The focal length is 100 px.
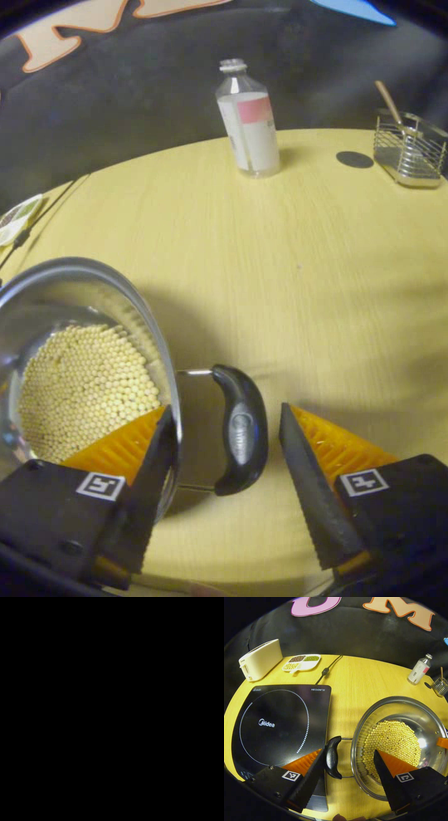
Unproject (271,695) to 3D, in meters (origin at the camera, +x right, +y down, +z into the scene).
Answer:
(-0.168, -0.038, 0.217)

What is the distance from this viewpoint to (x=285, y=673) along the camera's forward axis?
13.61 inches

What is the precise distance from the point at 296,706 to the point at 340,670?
0.248 metres

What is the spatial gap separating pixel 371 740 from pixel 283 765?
18.9 cm

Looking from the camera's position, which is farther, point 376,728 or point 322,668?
point 322,668

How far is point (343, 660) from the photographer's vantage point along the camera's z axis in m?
0.417

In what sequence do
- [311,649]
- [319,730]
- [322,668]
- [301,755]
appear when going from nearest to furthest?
[301,755], [319,730], [322,668], [311,649]

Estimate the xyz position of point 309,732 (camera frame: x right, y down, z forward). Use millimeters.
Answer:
(-49, 48, 174)

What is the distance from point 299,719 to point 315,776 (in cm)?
12.6

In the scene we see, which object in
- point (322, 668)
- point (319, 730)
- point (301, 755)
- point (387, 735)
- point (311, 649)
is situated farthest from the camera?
point (311, 649)

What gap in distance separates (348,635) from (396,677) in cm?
31.8

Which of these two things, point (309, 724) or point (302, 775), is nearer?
point (302, 775)

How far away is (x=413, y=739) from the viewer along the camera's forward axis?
19.1 centimetres

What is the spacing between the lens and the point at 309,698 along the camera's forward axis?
219 millimetres

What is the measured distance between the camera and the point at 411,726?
20.9cm

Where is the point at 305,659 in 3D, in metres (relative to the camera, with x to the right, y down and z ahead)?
(-0.146, -0.254, 0.389)

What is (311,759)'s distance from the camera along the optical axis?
0.112 m

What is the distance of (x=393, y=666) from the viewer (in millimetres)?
433

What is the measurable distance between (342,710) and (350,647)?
0.389 metres

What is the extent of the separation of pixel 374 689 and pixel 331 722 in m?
0.192

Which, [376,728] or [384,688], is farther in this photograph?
[384,688]

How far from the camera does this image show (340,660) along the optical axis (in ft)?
1.353

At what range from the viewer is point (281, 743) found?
155 mm
